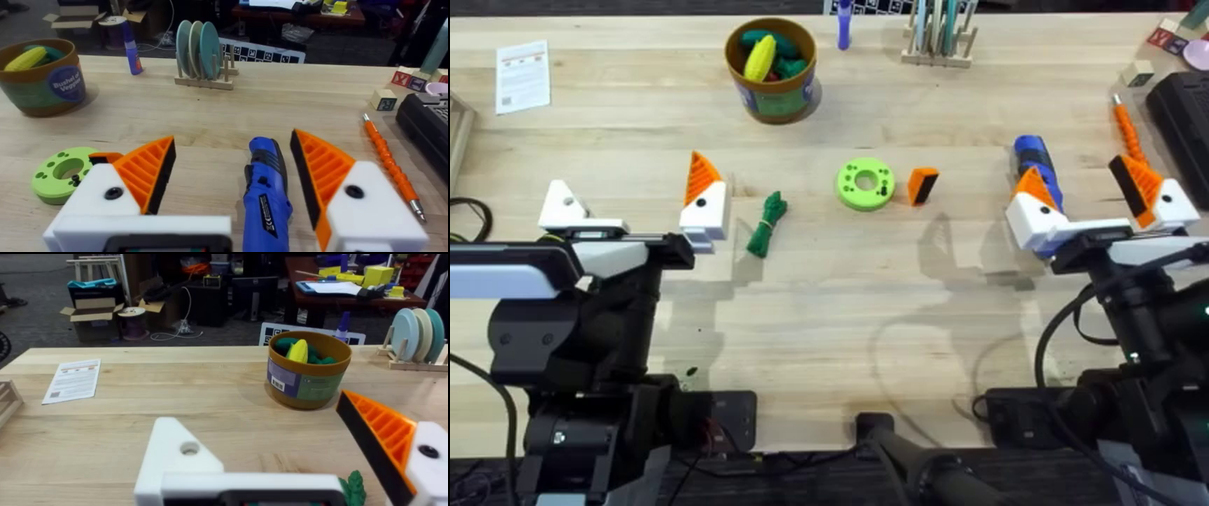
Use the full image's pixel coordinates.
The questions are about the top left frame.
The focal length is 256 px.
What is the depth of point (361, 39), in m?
3.05
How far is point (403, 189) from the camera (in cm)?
33.7
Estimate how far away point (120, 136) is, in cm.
43.0
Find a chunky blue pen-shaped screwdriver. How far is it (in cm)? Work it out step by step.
Pixel: (267, 188)
Edge pixels: (244, 194), (287, 194)
Apparent span = 287 - 244 = 43 px
Real span ≈ 5.0 cm
Depth = focal length · real span / apparent span = 256 · 5.0 / 43 = 29.8 cm
